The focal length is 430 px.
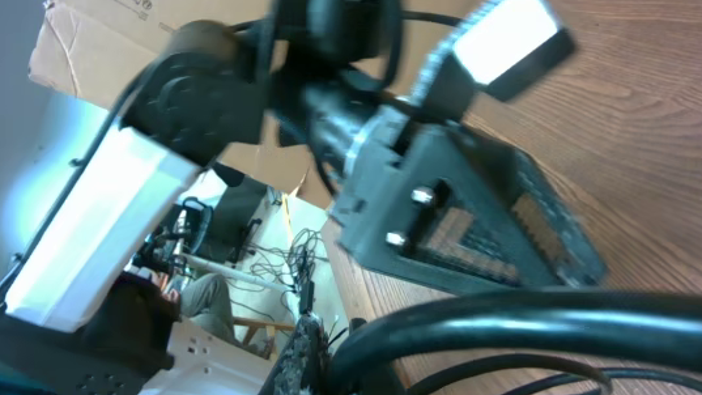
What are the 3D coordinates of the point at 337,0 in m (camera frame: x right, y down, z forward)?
(-0.007, -0.100, 0.211)

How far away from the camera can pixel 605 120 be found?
19.91 inches

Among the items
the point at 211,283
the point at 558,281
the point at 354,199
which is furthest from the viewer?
the point at 211,283

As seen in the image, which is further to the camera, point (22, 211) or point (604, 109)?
point (22, 211)

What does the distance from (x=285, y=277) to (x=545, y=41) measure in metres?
2.969

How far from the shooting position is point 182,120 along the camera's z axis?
0.226 metres

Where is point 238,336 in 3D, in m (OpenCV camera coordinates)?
(-0.616, 0.762, 2.336)

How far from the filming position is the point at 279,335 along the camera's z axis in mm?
2461

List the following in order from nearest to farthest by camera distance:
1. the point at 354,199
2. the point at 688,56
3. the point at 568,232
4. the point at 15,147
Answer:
the point at 354,199 < the point at 568,232 < the point at 688,56 < the point at 15,147

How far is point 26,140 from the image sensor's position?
3.489m

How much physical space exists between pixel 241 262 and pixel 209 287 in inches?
68.73

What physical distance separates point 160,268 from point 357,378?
2.647 meters

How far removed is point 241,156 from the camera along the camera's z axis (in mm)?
921

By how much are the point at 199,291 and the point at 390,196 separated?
2.097 metres

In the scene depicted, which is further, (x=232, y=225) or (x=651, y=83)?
(x=232, y=225)

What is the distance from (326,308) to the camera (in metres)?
2.419

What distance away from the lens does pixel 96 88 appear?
0.776 metres

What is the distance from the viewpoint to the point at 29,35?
10.471 feet

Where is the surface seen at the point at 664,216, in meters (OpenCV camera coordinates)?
(0.304, 0.018, 0.412)

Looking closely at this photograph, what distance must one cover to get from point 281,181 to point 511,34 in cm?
82.4

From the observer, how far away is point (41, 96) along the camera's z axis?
3.374m

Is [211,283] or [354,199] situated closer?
[354,199]

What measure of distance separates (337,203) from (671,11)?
0.528 meters
